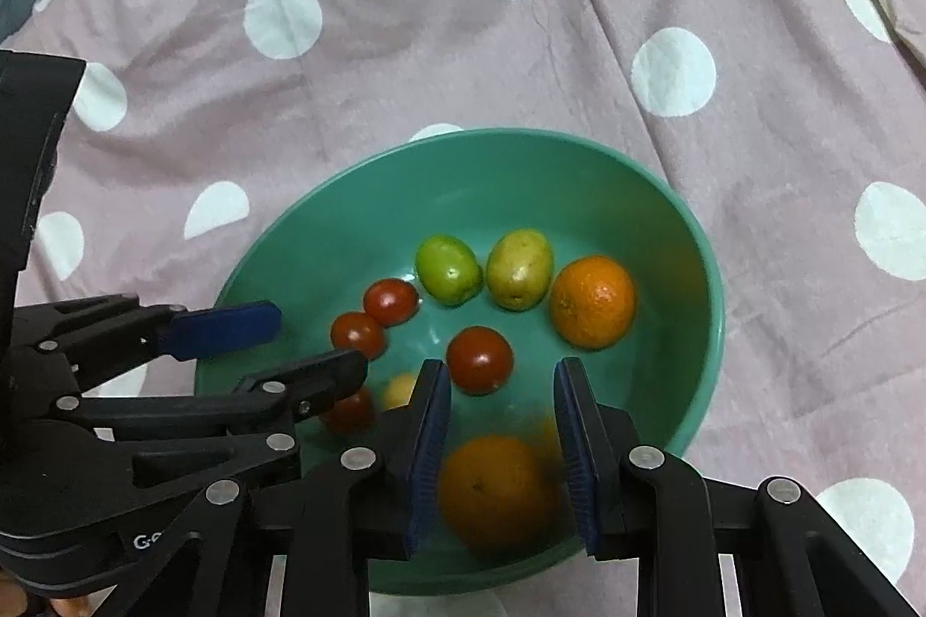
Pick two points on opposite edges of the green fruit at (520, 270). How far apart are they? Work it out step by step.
Actual span: about 4.1 cm
Edge pixels: (520, 229), (520, 311)
Apparent span = 311 - 229 = 82 px
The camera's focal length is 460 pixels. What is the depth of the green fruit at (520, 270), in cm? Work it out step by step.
Distance from the camera = focal length * actual span / apparent span = 460 * 4.1 / 82 = 23.0 cm
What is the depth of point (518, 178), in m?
0.23
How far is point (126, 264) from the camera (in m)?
0.32
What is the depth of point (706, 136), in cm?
28.6
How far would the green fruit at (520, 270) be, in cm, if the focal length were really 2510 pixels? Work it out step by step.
Distance from the camera = focal length * actual span / apparent span = 2510 * 4.1 / 82 = 125.5 cm
